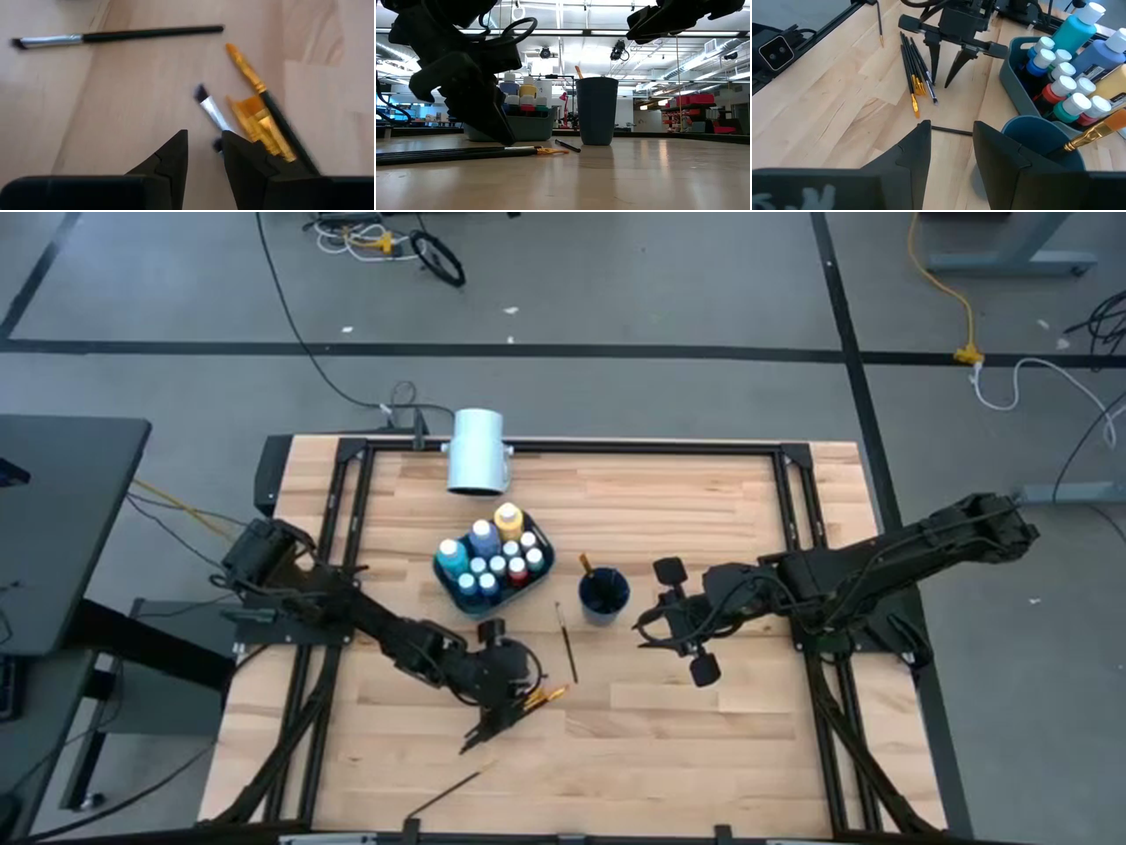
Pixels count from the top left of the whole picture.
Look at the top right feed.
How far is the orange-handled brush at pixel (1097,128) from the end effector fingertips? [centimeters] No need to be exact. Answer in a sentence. Distance is 14 centimetres.
